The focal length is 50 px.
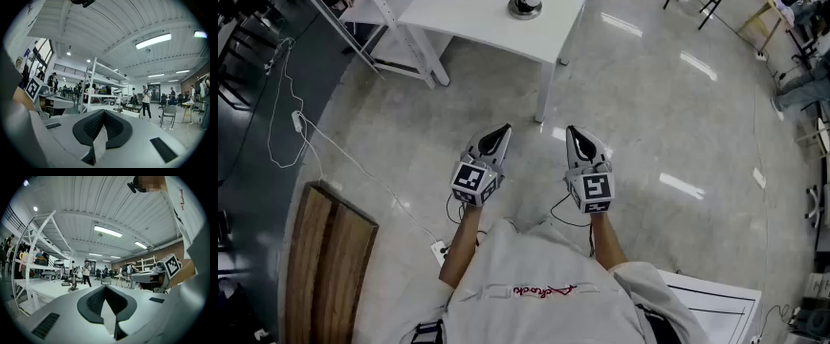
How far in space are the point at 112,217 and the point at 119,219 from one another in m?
0.271

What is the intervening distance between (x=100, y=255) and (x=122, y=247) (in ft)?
6.715

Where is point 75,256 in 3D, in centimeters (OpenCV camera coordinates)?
(-318.8, -32.8, 502.3)

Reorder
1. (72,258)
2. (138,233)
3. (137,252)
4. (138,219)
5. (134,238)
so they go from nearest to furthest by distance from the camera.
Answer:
(138,219), (138,233), (134,238), (137,252), (72,258)

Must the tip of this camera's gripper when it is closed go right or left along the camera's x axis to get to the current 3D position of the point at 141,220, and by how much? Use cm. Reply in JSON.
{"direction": "right", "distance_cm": 143.3}

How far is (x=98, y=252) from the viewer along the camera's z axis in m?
4.859

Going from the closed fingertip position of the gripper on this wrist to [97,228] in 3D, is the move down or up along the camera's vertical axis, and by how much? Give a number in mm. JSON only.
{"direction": "up", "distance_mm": 1150}

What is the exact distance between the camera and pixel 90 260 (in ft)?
17.068

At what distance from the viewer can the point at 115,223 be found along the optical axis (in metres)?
1.565

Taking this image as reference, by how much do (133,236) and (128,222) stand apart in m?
1.043

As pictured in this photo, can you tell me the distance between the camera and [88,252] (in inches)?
190.37

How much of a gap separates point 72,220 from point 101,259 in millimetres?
4080

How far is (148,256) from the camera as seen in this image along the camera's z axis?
3.314 meters

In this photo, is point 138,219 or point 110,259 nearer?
point 138,219

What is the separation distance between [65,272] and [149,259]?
786.3cm

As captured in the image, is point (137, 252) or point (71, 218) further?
point (137, 252)

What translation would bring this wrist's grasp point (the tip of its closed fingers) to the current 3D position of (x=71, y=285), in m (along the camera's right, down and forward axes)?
(-0.594, 0.416, 0.621)

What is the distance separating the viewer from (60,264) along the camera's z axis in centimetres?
127.5

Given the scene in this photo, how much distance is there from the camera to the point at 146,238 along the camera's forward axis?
7.485 feet

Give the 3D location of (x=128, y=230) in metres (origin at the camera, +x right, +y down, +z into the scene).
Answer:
(1.027, -1.183, 1.761)

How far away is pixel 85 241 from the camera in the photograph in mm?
3017

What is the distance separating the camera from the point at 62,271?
4.159 feet

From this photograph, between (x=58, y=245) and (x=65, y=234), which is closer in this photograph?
(x=58, y=245)

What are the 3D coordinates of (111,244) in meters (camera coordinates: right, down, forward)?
(0.583, -1.016, 3.455)

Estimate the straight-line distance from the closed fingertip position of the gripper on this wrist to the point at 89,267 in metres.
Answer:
2.526

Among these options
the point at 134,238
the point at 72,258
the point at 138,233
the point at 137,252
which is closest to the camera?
the point at 138,233

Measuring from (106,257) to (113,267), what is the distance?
1.366 m
